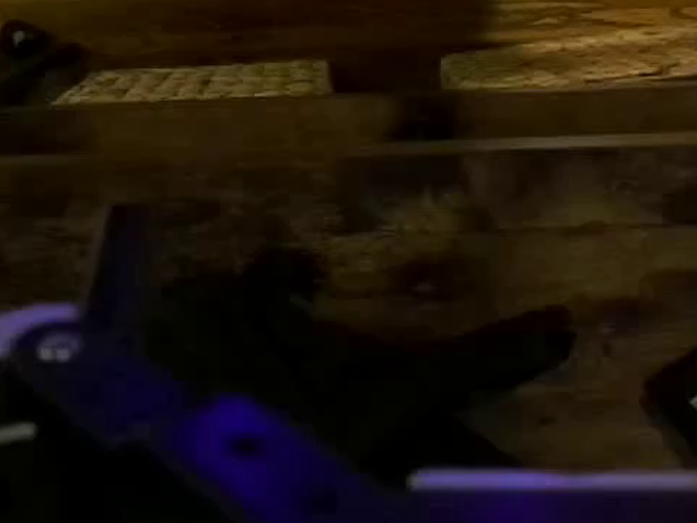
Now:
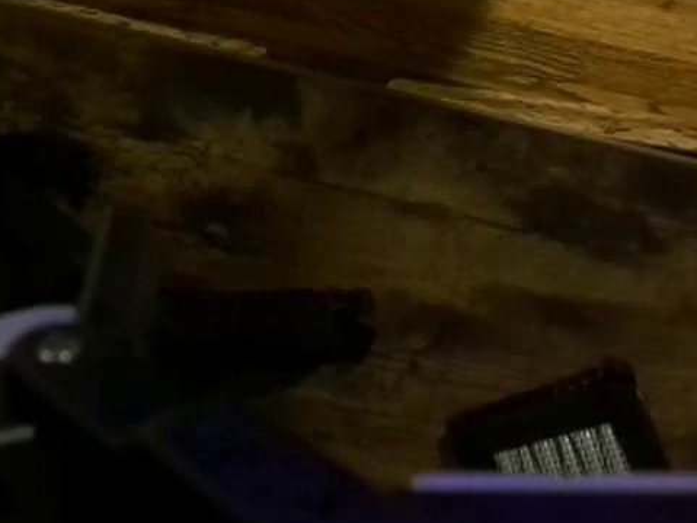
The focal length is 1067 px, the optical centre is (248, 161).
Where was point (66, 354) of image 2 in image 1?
on the gripper
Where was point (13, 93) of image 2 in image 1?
[235, 226]
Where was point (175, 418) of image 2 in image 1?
on the gripper
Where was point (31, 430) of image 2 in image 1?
on the gripper
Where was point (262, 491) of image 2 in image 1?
on the gripper
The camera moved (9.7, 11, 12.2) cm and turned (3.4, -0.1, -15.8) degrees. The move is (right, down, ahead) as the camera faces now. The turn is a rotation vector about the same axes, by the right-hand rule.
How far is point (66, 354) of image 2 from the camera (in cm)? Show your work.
Match in image 1: it moves with the camera, so can't triangulate
Estimated depth ≈ 11.4 cm
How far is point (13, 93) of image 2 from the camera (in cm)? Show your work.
Match in image 1: (235, 226)
Lens distortion: small
With the camera's turn undone = (235, 226) rotated by (-3.4, 0.1, 15.8) degrees = (211, 283)
Disparity in x = 211 - 13 = 198 px
Pixels from centre = 211 - 248 = -37 px
Depth = (focal length · move right - pixels from centre · move ahead) / disparity = (1067 · 9.7 - (-37) · 12.2) / 198 = (10349.9 - (-451.4)) / 198 = 10801.3 / 198 = 54.6 cm
